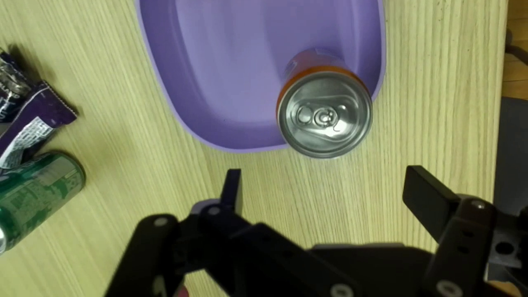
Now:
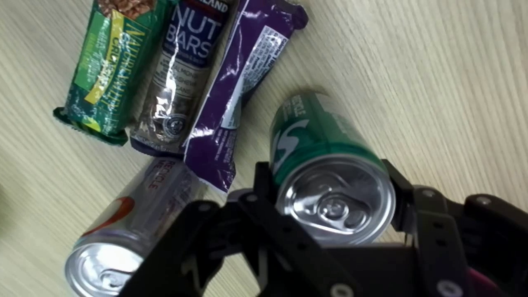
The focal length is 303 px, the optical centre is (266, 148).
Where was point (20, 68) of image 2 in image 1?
out of view
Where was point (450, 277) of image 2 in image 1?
on the gripper
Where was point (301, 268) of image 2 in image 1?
on the gripper
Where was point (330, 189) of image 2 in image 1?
out of view
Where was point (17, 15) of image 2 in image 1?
out of view
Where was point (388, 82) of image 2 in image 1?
[129, 172]
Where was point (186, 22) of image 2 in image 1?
out of view
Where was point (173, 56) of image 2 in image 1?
out of view
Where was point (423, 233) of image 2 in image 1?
on the gripper
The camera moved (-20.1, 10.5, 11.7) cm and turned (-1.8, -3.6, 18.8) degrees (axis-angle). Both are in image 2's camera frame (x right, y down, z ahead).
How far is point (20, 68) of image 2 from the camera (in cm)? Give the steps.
Match in image 1: out of view, so can't triangulate
Estimated depth ≈ 22.6 cm
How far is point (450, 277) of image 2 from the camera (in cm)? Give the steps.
Match in image 1: it moves with the camera, so can't triangulate
Estimated depth ≈ 7.4 cm
